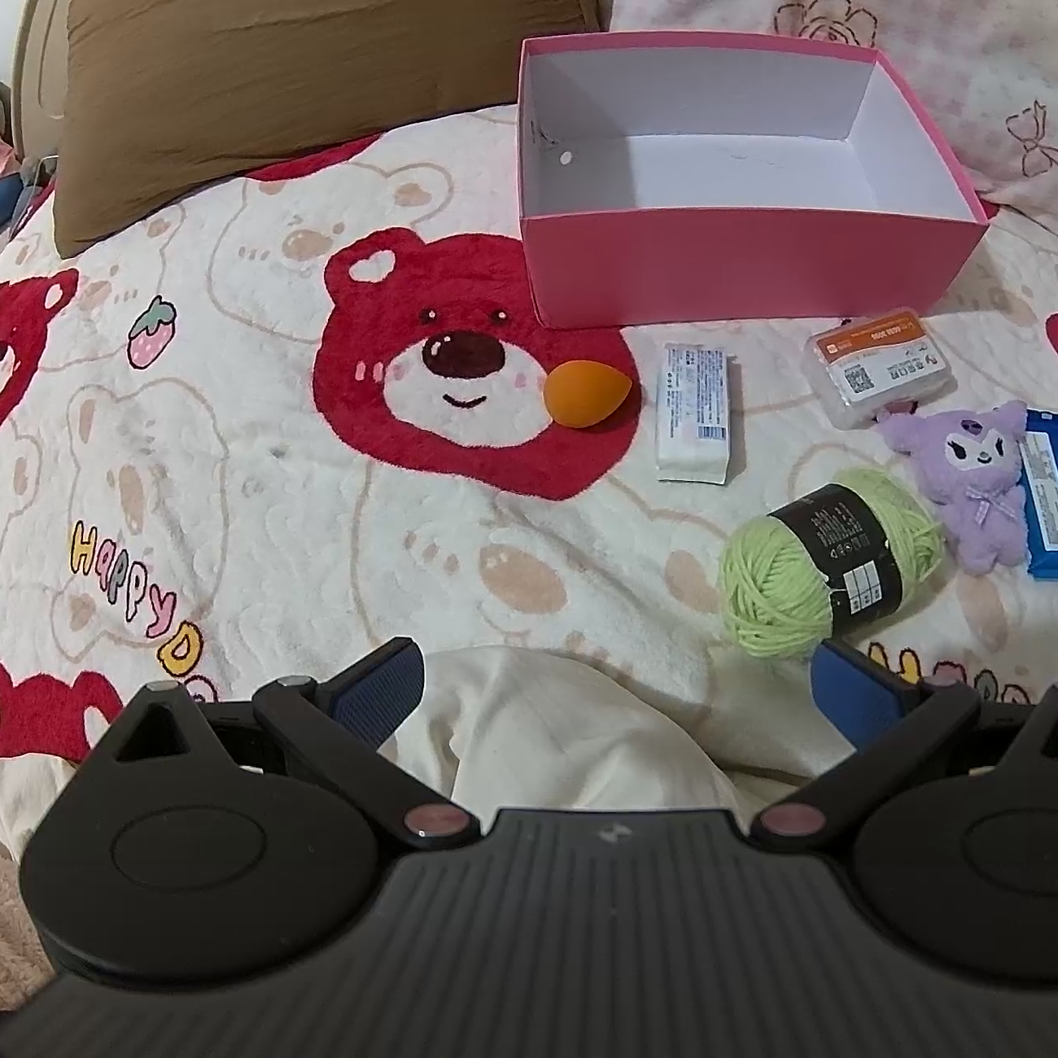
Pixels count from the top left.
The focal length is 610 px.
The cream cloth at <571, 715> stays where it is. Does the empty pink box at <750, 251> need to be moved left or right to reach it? Left
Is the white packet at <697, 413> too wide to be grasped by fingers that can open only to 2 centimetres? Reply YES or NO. YES
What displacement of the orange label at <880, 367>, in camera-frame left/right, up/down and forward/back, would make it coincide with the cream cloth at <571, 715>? Left: 19.2 centimetres, down: 19.0 centimetres, back: 8.6 centimetres
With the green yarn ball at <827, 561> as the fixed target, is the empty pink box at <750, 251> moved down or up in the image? Down
